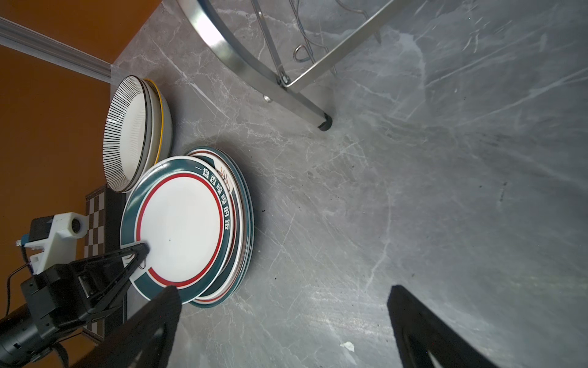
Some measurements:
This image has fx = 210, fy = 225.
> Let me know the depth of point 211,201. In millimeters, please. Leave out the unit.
271
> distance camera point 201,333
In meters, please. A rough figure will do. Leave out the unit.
0.31
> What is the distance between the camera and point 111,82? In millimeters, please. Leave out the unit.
604
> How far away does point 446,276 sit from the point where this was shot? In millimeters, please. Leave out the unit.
157
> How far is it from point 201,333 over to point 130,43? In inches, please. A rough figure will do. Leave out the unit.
26
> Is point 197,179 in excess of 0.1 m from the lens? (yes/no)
Yes
